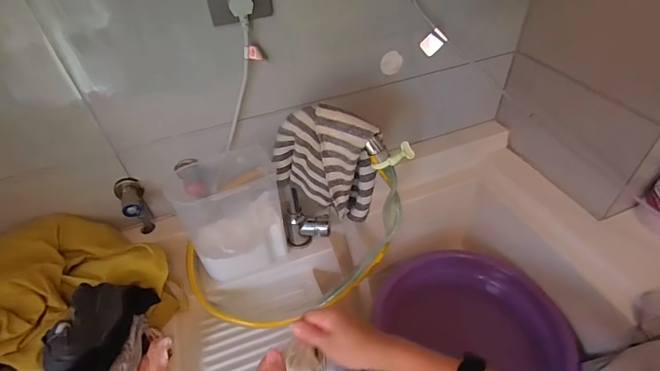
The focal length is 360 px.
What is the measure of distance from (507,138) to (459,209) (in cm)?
19.4

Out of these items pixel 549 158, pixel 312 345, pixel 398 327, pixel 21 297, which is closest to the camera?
pixel 312 345

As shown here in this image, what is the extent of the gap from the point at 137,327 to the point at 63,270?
15.2cm

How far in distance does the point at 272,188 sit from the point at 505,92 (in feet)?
1.834

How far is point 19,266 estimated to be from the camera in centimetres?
52.0

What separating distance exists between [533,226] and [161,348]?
0.678 metres

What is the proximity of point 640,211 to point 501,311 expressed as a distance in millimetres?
305

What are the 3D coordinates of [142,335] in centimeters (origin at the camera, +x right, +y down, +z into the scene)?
(-27.1, 21.6, 51.8)

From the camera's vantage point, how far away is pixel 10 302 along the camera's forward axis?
497mm

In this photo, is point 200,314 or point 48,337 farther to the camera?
point 200,314

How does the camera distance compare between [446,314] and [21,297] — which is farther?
[446,314]

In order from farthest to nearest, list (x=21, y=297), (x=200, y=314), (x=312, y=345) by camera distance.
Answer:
(x=200, y=314)
(x=21, y=297)
(x=312, y=345)

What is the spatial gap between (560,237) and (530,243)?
54 mm

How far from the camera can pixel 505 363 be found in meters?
0.707

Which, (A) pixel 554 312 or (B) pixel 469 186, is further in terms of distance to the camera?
(B) pixel 469 186

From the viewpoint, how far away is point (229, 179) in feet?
2.233

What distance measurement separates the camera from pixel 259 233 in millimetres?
604

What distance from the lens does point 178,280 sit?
0.619 metres

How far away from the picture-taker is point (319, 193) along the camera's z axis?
0.552m

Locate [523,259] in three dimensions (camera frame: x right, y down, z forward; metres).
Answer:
(0.383, 0.146, 0.723)

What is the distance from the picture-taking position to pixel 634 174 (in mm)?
602

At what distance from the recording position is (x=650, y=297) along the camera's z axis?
0.572 metres

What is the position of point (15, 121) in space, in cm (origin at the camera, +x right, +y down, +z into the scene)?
(-109.8, -22.2, 125.2)
